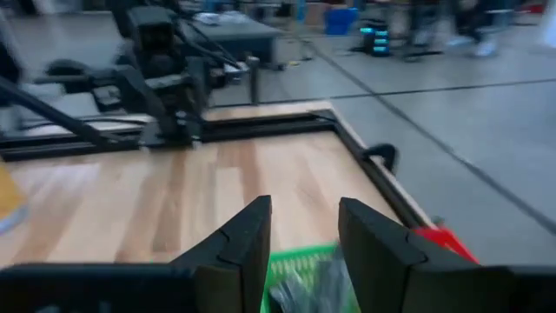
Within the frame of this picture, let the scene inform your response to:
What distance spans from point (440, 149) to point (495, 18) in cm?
378.2

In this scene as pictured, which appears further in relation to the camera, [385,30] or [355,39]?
[355,39]

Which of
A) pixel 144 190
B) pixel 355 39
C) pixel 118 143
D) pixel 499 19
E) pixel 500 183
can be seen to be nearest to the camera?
pixel 144 190

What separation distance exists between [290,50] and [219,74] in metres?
5.008

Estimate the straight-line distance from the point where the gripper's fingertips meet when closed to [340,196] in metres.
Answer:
0.377

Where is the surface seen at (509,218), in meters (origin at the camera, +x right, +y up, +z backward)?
(1.315, -0.347, -1.595)

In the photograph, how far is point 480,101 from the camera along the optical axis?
3.184 metres

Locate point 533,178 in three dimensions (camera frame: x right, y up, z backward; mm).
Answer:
(1774, -145, -1947)

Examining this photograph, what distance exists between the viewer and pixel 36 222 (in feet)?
1.400

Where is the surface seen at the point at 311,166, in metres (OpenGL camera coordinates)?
(0.062, -0.017, -0.545)

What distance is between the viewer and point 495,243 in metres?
1.441

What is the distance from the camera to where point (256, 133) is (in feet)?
2.100

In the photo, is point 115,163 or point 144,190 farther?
point 115,163

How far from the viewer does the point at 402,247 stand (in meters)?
0.066

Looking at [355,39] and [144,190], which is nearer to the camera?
[144,190]

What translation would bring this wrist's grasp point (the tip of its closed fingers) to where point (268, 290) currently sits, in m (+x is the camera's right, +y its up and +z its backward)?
(-0.021, -0.119, -0.181)

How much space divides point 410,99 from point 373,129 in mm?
1015

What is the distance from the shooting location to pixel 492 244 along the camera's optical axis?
142.9 centimetres

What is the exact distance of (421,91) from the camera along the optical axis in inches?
137.34

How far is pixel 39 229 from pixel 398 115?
2.980 m

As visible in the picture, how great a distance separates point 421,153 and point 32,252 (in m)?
2.384

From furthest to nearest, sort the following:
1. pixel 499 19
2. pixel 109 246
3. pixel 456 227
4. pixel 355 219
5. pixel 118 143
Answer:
pixel 499 19 > pixel 456 227 > pixel 118 143 > pixel 109 246 > pixel 355 219

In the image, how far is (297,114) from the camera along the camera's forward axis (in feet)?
2.328

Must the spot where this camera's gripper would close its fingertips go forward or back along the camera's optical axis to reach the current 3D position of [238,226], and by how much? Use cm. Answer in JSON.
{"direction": "back", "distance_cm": 3.2}

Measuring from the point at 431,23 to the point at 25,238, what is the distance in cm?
543.6

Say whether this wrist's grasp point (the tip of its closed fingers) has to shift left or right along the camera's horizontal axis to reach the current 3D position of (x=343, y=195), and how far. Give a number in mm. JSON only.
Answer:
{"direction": "right", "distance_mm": 97}

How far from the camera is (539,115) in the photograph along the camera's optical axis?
2846 millimetres
